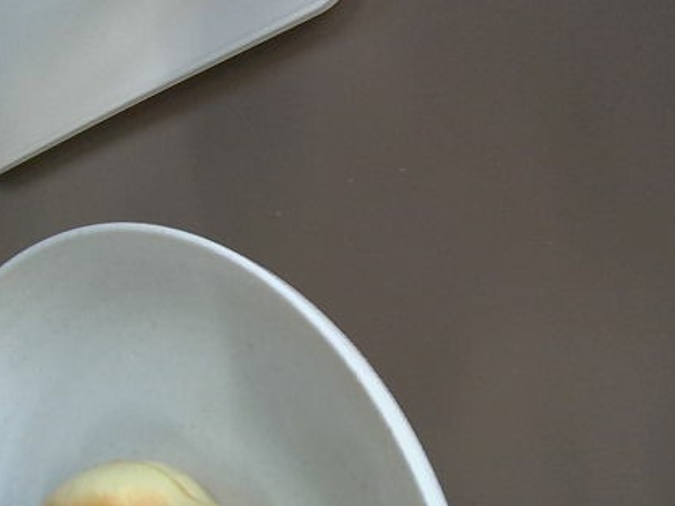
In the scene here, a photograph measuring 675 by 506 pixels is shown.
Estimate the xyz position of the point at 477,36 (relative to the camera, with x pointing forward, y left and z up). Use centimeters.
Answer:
(29.8, -5.6, 8.7)

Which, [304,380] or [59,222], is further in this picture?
[59,222]

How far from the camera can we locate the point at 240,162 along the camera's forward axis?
0.364 m

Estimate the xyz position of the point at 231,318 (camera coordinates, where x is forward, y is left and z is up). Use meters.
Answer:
(0.198, 0.027, -0.017)

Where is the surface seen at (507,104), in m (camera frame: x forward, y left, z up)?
(0.292, -0.067, 0.059)

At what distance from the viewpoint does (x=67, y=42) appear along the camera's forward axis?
1.393ft

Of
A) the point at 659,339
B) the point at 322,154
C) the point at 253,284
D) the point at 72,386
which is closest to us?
the point at 253,284

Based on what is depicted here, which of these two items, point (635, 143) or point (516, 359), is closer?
point (635, 143)

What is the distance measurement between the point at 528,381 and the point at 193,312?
0.147 meters

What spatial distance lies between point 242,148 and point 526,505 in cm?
20.5

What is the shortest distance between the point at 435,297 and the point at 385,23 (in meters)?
0.118

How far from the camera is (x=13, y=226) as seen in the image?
0.455 metres

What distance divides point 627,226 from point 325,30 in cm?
15.9

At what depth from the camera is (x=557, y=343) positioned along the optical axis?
282 millimetres

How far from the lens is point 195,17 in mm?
377

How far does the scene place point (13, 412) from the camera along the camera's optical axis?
23.4cm

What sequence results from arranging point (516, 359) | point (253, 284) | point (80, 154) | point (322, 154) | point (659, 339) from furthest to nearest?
point (80, 154)
point (322, 154)
point (516, 359)
point (659, 339)
point (253, 284)

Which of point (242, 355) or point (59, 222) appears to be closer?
point (242, 355)

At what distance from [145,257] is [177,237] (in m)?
0.012

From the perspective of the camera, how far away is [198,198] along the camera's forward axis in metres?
0.379

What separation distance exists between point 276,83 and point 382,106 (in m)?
0.058

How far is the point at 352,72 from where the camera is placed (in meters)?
0.330

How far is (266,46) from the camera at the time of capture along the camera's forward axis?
0.356m
